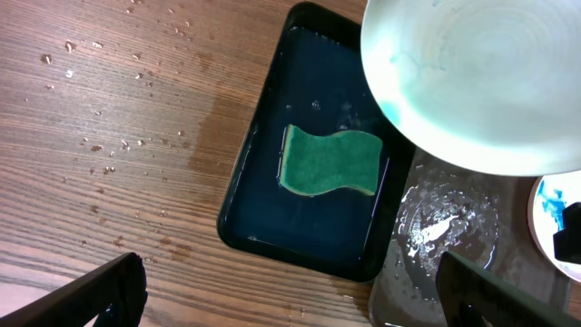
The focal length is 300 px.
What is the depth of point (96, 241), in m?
0.30
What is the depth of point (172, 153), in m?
0.32
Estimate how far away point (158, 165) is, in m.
0.31
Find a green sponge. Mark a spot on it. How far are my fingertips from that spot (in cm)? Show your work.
Where the fingertips would meet: at (288, 268), depth: about 9.5 cm
Green sponge: at (329, 163), depth: about 32.9 cm
Ahead = object depth - fingertip depth = 32.9 - 9.5 = 23.4 cm
Right of the fingertips: about 4.3 cm
Down from the fingertips: about -3.5 cm
Straight-line distance = sqrt(ahead^2 + right^2 + down^2) = sqrt(23.4^2 + 4.3^2 + (-3.5)^2) = 24.0 cm
